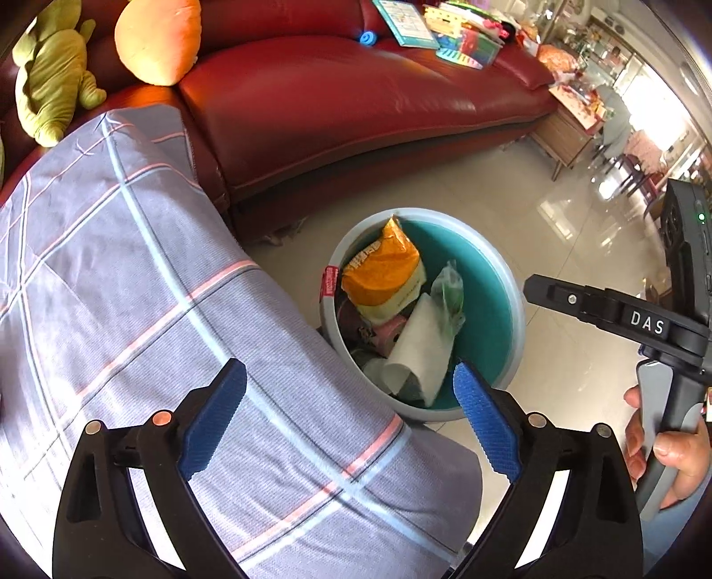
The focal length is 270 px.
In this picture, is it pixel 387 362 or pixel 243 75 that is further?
pixel 243 75

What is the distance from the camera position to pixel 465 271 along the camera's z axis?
34.4 centimetres

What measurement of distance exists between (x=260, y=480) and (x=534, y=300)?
0.653 feet

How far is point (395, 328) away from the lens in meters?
0.316

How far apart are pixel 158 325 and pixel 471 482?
25.2 cm

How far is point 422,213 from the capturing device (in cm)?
30.4

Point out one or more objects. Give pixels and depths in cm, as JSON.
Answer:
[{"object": "red label", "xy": [329, 281], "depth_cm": 24.9}]

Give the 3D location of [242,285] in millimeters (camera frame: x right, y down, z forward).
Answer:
(-70, -3, 174)

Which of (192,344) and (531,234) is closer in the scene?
(192,344)

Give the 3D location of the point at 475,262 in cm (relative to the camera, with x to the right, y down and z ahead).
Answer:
(16.4, -3.6, 32.4)

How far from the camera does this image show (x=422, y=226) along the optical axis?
31.3 cm

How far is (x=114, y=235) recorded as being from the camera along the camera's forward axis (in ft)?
0.543

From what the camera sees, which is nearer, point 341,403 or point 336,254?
point 341,403

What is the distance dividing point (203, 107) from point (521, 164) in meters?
1.597

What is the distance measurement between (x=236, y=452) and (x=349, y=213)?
77.8 cm

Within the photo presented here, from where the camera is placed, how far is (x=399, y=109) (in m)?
0.481

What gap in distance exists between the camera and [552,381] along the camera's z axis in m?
0.723

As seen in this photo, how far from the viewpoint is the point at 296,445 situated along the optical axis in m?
0.139
